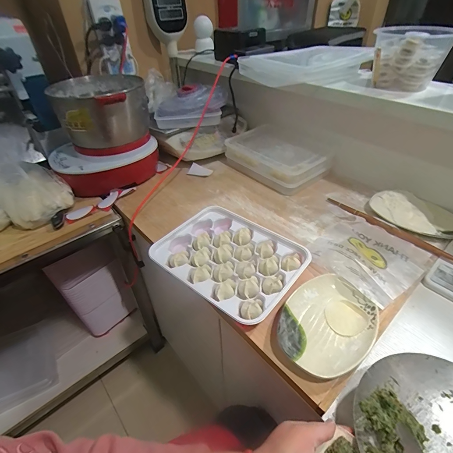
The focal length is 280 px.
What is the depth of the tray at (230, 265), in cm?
57.8
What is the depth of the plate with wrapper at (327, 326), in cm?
46.0
